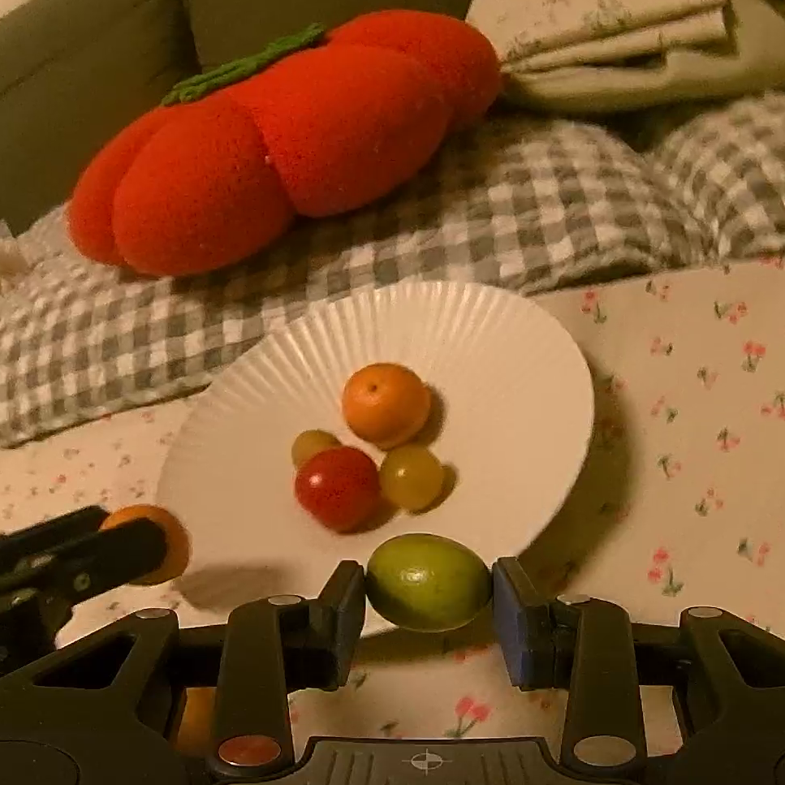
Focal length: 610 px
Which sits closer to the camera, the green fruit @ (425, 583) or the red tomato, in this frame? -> The green fruit.
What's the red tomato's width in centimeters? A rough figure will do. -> 4 cm.
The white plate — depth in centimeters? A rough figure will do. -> 29 cm.
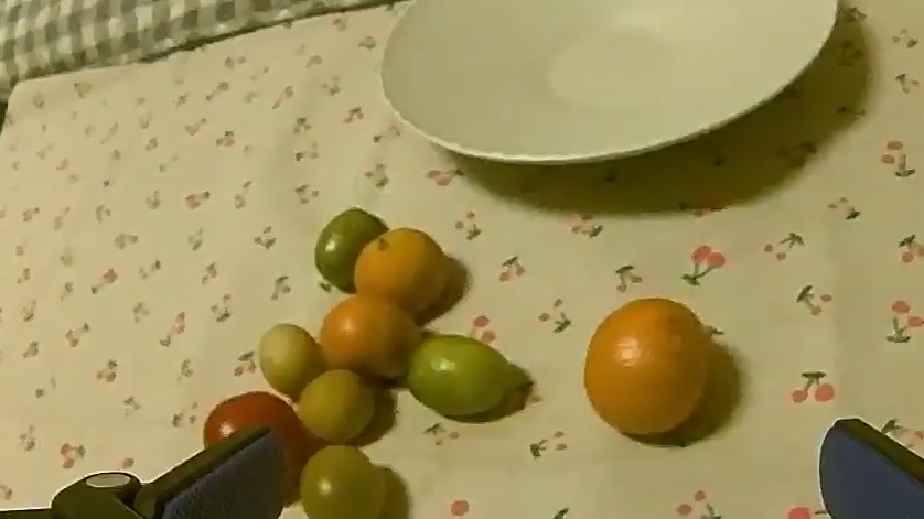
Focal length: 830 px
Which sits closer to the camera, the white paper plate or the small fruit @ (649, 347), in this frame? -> The small fruit.
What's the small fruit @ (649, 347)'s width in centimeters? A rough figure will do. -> 4 cm.
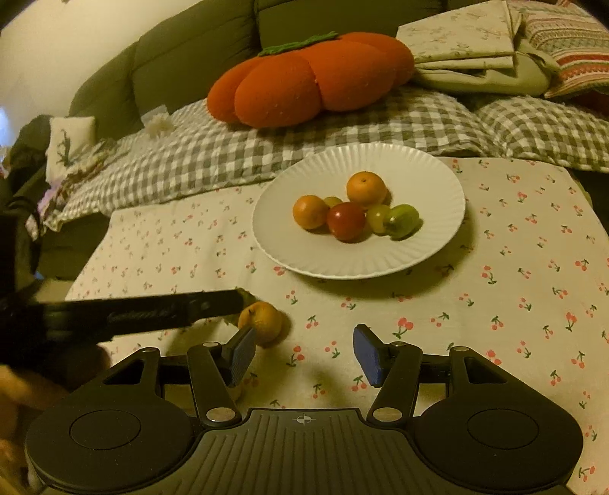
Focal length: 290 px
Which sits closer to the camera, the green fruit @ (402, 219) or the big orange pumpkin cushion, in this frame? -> The green fruit.
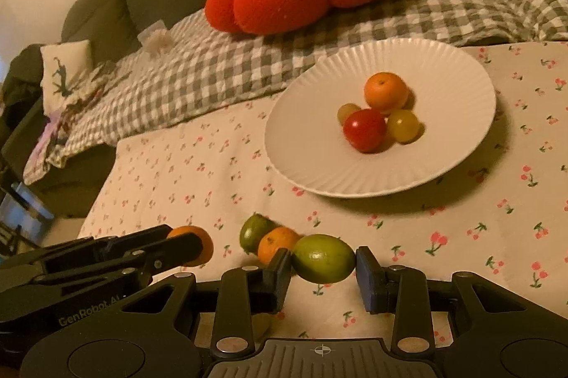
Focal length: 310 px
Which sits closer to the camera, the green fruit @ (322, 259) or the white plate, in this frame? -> The green fruit.
